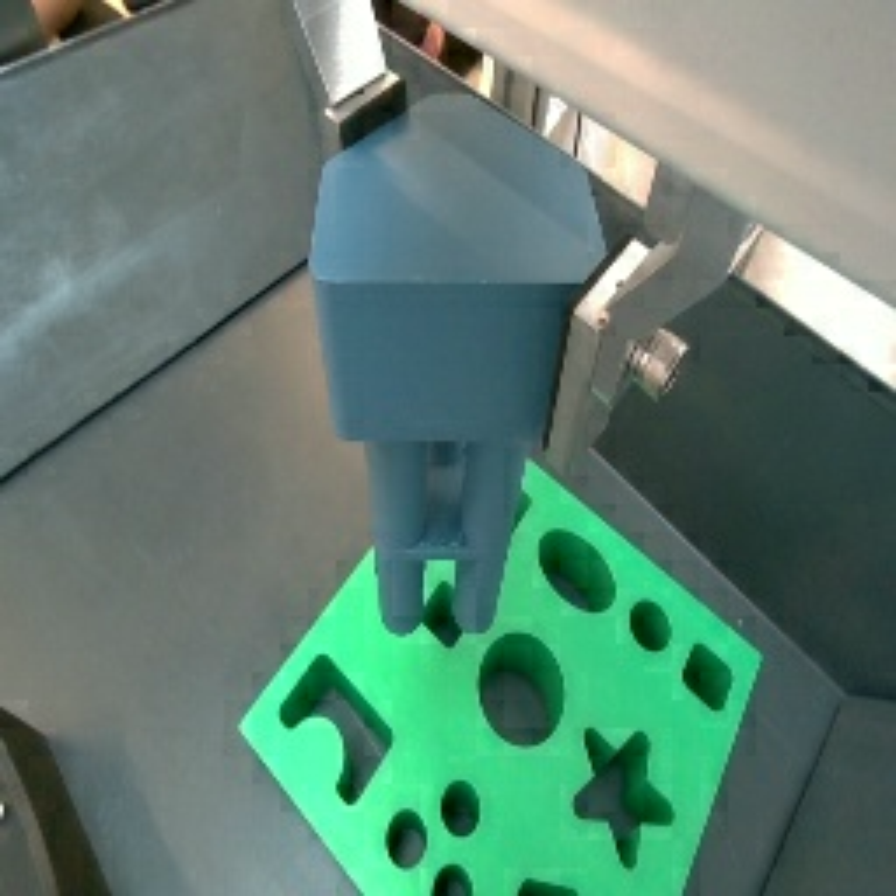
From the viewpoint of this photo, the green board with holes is 32.0 centimeters away.
